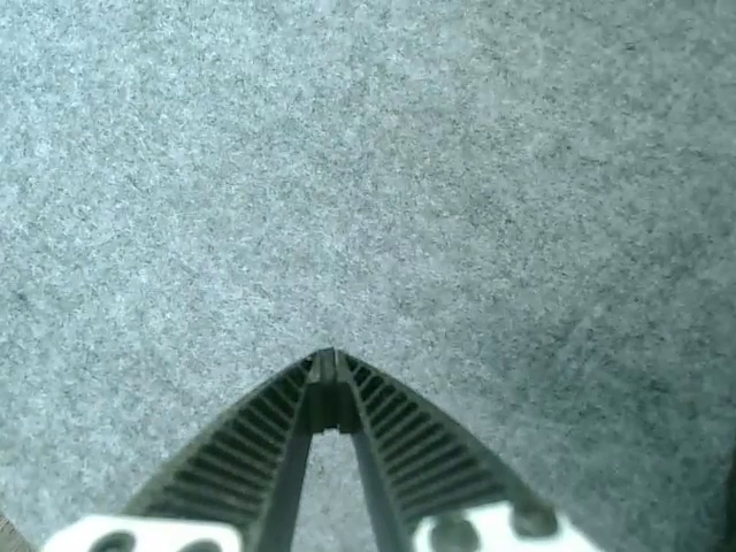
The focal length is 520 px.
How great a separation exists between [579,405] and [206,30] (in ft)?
0.862

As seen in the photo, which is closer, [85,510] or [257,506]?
[257,506]

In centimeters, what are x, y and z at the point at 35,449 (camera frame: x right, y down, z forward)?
(-15.8, 8.2, 24.9)

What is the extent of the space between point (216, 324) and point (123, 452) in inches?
2.87

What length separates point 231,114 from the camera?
26.8cm

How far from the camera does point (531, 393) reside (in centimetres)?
22.8

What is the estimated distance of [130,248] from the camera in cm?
26.2

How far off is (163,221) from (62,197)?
0.191ft

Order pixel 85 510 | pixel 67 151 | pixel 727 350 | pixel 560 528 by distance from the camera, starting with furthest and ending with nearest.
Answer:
pixel 67 151, pixel 85 510, pixel 727 350, pixel 560 528

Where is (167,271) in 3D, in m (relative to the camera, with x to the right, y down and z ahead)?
(-0.098, -0.002, 0.258)

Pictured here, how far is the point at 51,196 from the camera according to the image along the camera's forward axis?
272mm

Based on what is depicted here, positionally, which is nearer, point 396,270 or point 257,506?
point 257,506

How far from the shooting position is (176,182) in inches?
10.44

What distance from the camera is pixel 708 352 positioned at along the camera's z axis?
0.727ft

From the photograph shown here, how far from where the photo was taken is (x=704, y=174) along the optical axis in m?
0.234

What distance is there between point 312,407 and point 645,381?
16.9 centimetres

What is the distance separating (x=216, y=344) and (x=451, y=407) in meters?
0.114

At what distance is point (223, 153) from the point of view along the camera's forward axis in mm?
265

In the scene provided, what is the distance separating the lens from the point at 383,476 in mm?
88

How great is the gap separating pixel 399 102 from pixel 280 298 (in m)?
0.113

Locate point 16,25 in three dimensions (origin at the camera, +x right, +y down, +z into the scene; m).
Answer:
(-0.199, -0.143, 0.293)

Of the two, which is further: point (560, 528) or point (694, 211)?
point (694, 211)

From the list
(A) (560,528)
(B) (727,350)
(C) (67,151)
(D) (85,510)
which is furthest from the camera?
(C) (67,151)
